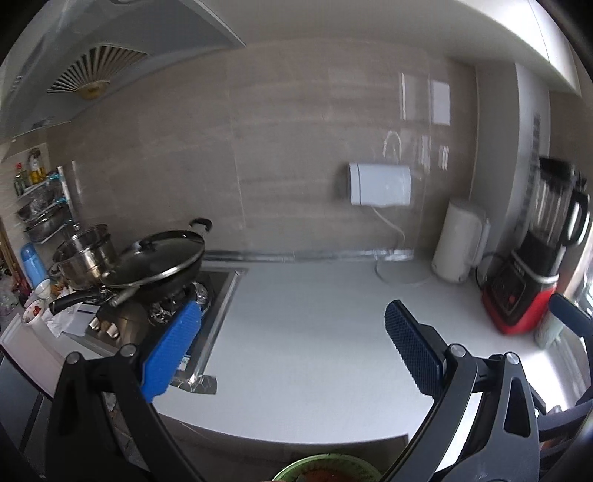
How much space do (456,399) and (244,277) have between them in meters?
0.703

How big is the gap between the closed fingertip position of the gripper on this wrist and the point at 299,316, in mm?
460

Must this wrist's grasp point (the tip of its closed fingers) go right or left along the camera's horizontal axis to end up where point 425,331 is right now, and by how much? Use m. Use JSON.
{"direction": "right", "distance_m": 0.056}

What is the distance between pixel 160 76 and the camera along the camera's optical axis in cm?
49.8

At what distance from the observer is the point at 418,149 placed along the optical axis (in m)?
0.571

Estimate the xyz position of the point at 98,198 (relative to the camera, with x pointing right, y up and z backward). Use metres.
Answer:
(-0.867, 0.194, -0.729)

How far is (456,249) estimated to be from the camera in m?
0.552

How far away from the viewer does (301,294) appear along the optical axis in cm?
63.4

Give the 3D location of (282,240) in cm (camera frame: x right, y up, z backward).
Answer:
(-3.2, 0.5, -76.3)

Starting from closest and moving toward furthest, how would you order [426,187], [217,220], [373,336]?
[373,336] → [426,187] → [217,220]

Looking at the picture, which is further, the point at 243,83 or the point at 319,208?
the point at 319,208

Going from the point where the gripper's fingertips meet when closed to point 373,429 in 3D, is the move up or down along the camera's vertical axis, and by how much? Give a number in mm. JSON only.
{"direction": "down", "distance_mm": 302}

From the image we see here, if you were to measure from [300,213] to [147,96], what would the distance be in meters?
0.669

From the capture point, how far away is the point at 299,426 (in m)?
0.310

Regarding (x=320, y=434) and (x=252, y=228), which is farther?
(x=252, y=228)

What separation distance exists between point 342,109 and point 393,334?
2.008 ft

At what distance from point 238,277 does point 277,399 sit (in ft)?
1.386

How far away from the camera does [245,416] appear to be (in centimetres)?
32.8

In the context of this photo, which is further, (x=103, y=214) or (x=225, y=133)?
(x=103, y=214)

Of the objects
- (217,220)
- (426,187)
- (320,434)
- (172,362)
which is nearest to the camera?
(172,362)

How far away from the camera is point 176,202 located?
72.0 centimetres

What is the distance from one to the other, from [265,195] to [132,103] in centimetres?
60.7

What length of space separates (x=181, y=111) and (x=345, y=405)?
870 millimetres

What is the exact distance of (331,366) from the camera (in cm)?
42.3

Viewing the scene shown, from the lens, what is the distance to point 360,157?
60.8cm

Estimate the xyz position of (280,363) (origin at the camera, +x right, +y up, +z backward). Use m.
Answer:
(-0.026, -0.262, -0.439)

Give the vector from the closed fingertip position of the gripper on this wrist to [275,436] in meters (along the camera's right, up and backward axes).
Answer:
(-0.029, -0.310, -0.160)
